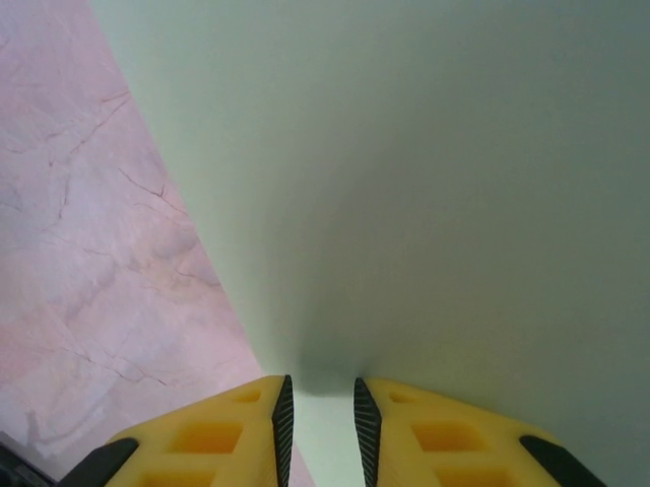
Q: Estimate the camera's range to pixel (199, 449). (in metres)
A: 0.071
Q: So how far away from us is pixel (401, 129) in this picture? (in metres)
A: 0.062
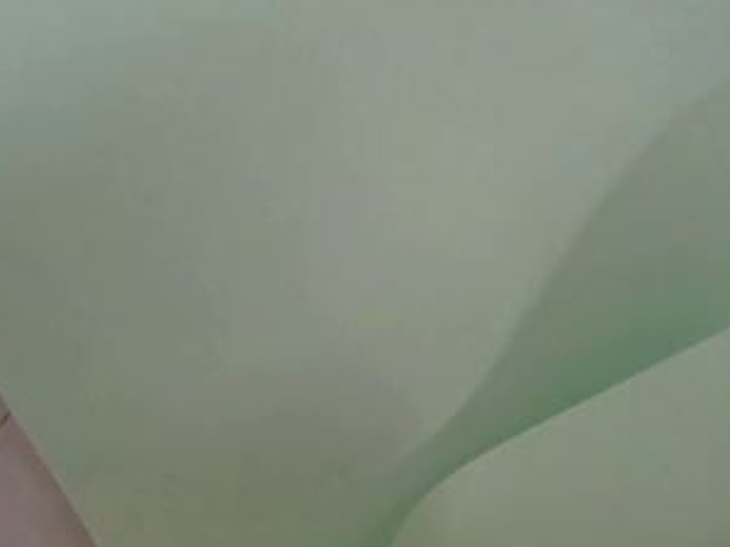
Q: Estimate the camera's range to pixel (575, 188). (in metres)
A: 0.100
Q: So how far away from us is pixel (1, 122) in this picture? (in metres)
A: 0.077
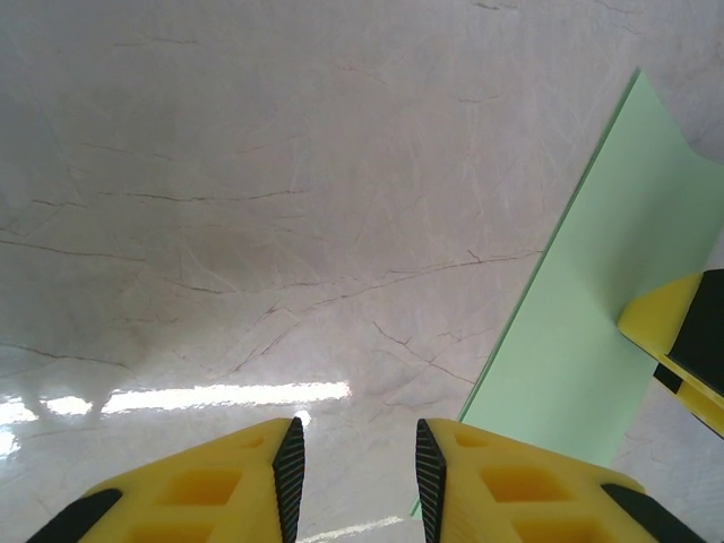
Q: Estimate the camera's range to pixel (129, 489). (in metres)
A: 0.063
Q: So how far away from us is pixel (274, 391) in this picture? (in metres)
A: 0.130
